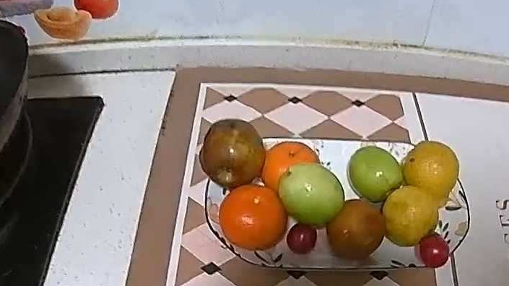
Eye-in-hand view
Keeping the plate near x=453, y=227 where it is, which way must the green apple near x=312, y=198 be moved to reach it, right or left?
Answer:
right
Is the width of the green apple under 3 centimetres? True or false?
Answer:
False.
